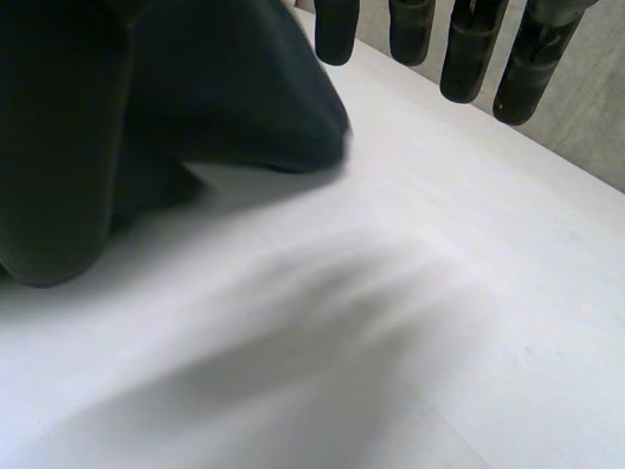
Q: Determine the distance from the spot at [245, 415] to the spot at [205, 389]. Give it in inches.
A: 0.7
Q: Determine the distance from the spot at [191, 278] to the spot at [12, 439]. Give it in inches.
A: 3.8
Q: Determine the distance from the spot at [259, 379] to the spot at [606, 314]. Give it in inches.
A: 10.2
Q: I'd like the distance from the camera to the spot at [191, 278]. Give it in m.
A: 0.228
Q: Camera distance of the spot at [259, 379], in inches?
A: 7.7
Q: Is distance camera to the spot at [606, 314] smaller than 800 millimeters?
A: Yes
